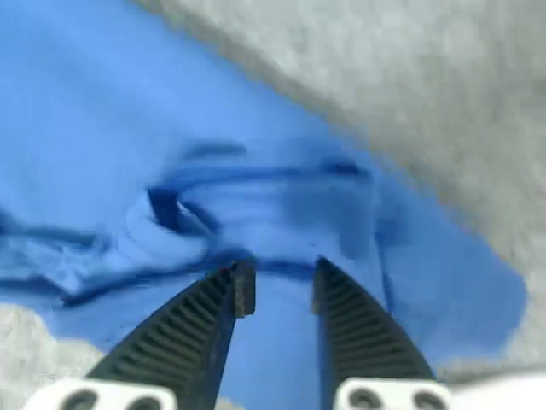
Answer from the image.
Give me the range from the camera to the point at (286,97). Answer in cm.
13.5 cm

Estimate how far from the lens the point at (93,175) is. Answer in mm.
148 mm

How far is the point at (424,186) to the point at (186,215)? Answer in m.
0.091 m

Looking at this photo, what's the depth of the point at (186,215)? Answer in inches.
5.7 in

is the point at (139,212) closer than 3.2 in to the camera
Nope

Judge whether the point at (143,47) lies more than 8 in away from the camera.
Nope

